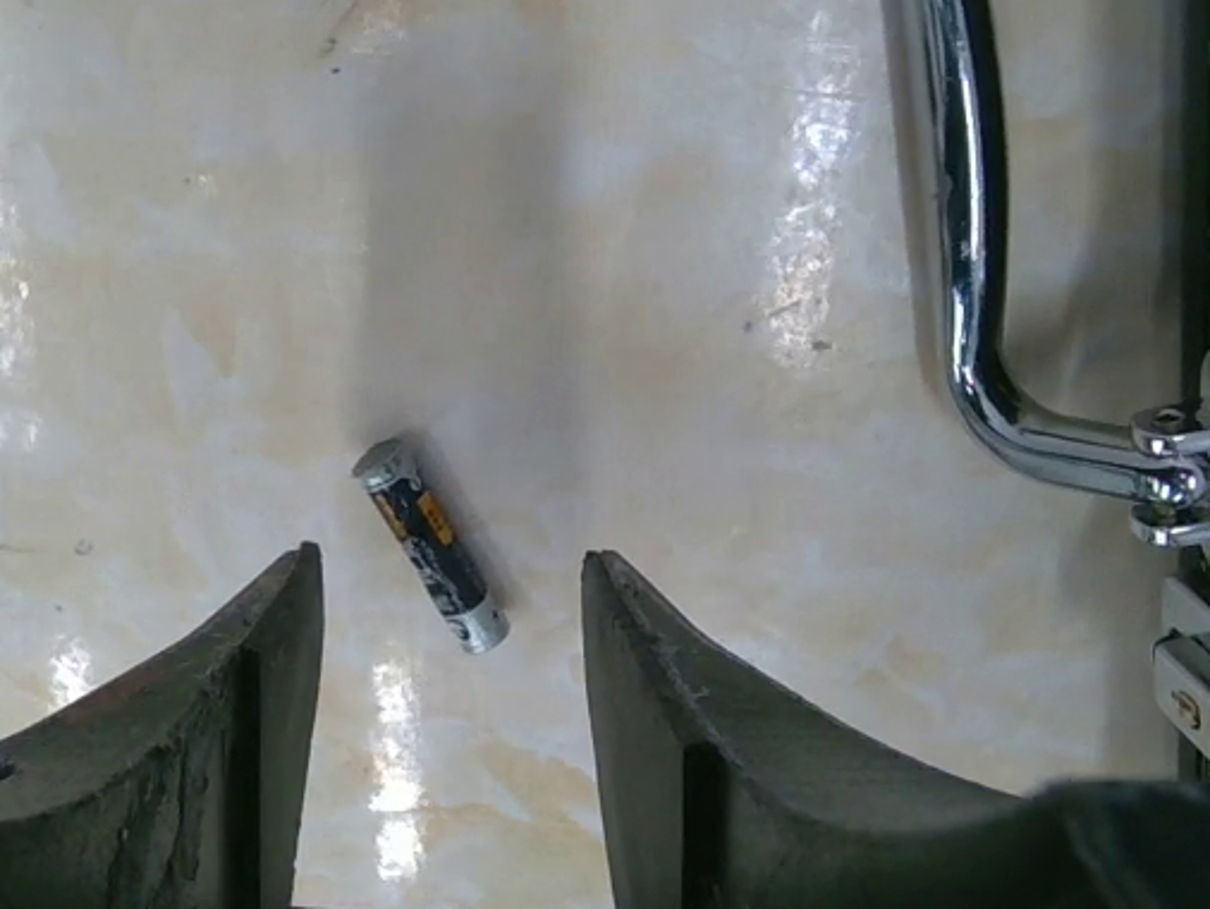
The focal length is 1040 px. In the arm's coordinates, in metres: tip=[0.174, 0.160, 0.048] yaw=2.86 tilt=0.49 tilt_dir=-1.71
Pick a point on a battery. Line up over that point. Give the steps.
Battery: at (390, 467)
Going straight down, the gripper lands at: (471, 460)
Gap right in the image ~ -0.014 m
Gap up in the image ~ 0.000 m
Image right, in the arm's axes = (cos(yaw), sin(yaw)) = (cos(2.86), sin(2.86)) = (-0.961, 0.278)
Image up, in the arm's axes = (-sin(yaw), cos(yaw)) = (-0.278, -0.961)
Move = gap right * image right + gap up * image up = -0.014 * (-0.961, 0.278) + 0.000 * (-0.278, -0.961) = (0.013, -0.004) m
New position = tip + move = (0.174, 0.160) + (0.013, -0.004) = (0.187, 0.156) m
Distance to move = sqrt(0.013**2 + (-0.004)**2) = 0.014 m
Already lined up (within 0.02 m)? 0.014 < 0.02, so yes
